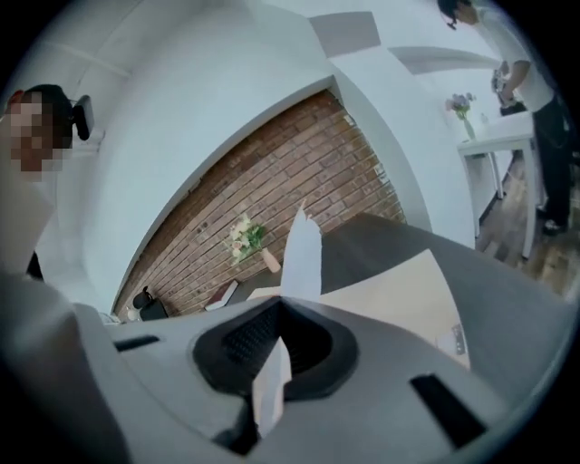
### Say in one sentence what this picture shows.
A fisheye view from a gripper shows pale sheet-like material at a dark table in a white room with a brick wall section and two people nearby.

### Find the depth of the point near (399, 291). Give it in m. No need to be exact.
0.19

### Straight-line distance, the point near (399, 291) to point (309, 120) in m? No need to be exact.
0.81

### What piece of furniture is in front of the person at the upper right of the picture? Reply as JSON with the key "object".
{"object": "white table"}

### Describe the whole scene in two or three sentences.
A wide, rounded view from a gripper shows a dark table with pale, paper-like pieces on it, one of them with a torn-looking tip. Behind it is a white room with a brick wall section and a bunch of flowers. One person is at the left edge and another stands by a white table at the upper right.

### For this image, determine the depth of point (223, 265). Give it in m. No need to be exact.
0.86

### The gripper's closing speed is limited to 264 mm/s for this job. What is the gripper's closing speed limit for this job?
The gripper's closing speed is limited to 264 mm/s.

### Does point (309, 120) appear deeper in the image than point (210, 194)? Answer yes or no.
No.

